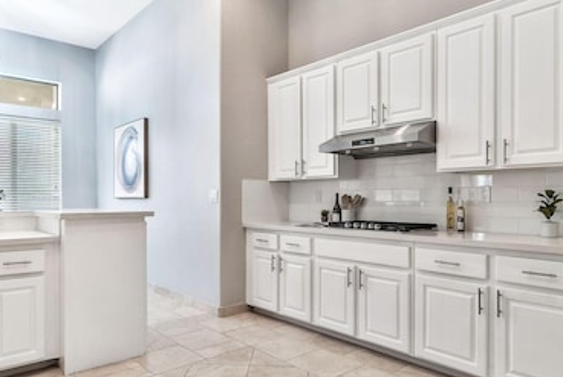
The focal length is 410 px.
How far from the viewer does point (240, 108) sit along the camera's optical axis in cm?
409

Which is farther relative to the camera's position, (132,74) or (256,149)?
(132,74)

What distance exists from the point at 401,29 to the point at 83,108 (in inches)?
199

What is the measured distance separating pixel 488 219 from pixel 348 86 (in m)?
1.53

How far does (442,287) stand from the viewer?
99.5 inches

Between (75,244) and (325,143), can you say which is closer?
(75,244)

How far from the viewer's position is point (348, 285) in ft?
10.1

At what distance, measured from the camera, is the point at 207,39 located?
4150 mm

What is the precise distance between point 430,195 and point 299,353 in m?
1.59

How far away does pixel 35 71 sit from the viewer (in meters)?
6.05

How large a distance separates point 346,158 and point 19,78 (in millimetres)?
5125

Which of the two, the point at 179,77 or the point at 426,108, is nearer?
the point at 426,108

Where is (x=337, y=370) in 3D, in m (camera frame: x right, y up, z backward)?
(0.37, -1.20, -2.66)

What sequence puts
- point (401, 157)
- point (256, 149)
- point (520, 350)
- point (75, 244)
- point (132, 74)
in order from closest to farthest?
point (520, 350) < point (75, 244) < point (401, 157) < point (256, 149) < point (132, 74)

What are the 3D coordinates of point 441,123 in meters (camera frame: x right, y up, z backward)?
(1.11, 0.45, -2.90)

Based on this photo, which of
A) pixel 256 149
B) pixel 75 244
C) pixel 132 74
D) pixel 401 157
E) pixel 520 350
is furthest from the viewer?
pixel 132 74

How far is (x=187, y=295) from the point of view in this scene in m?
4.28

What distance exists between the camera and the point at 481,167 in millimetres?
2689

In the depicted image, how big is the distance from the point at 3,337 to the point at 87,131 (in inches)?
183

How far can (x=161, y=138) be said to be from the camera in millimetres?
4855

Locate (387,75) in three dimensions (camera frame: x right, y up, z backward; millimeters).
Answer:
(821, 864, -3226)

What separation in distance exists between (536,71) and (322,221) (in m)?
2.10

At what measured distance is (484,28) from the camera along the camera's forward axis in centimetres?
268
